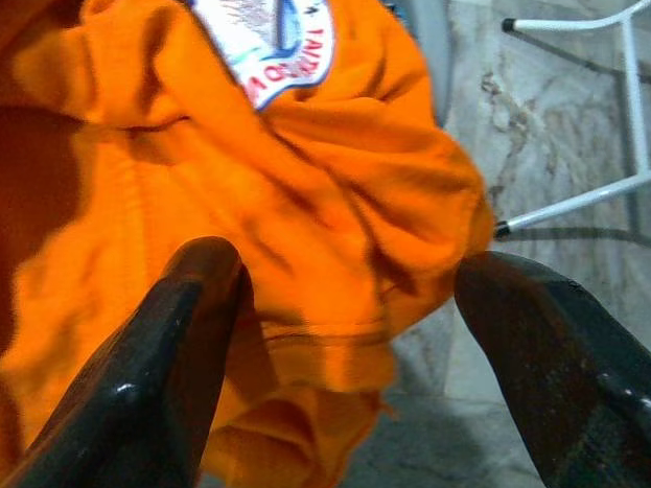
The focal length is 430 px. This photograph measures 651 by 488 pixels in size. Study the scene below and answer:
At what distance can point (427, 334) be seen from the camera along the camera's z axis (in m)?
0.749

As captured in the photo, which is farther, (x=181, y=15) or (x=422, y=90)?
(x=422, y=90)

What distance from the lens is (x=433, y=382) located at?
0.722m

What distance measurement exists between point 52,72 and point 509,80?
1.038 metres

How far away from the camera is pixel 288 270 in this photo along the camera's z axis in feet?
0.341

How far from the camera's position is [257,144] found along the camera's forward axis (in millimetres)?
110

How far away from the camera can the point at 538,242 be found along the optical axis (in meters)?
0.828

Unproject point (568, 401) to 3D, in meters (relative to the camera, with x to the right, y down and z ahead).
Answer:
(0.035, 0.023, 0.061)

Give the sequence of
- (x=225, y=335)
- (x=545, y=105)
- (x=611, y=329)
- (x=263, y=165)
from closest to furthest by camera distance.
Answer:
(x=611, y=329)
(x=225, y=335)
(x=263, y=165)
(x=545, y=105)

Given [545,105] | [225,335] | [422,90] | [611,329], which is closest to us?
[611,329]

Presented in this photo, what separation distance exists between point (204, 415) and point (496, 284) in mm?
60

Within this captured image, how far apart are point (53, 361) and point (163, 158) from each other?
58 mm

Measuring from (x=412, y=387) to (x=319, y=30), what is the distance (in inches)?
26.76

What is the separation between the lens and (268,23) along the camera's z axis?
0.123 metres

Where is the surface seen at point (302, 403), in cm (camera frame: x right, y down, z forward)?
(-0.6, 4.1, 10.8)

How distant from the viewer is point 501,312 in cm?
8.1

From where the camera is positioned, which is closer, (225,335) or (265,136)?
(225,335)

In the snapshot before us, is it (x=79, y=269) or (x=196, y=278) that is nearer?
(x=196, y=278)

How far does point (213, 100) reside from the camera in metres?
0.112

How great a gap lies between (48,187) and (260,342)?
0.070 meters

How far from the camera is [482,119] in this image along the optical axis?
919 millimetres

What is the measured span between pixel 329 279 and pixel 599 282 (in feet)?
2.909

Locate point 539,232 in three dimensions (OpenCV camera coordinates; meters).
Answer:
(0.425, -0.022, 0.835)
